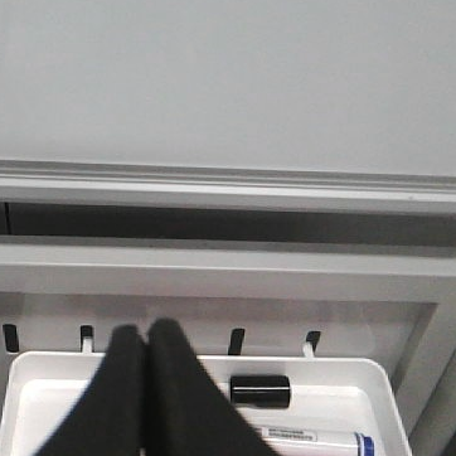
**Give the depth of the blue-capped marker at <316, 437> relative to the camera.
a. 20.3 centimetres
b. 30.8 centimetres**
b.

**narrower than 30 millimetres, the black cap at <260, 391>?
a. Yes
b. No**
a.

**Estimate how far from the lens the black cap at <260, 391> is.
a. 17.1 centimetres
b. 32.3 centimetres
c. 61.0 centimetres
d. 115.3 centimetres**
b.

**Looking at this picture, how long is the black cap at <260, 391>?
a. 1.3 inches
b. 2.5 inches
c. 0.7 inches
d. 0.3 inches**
a.

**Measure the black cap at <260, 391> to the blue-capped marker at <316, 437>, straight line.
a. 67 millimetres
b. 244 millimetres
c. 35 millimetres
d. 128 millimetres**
c.

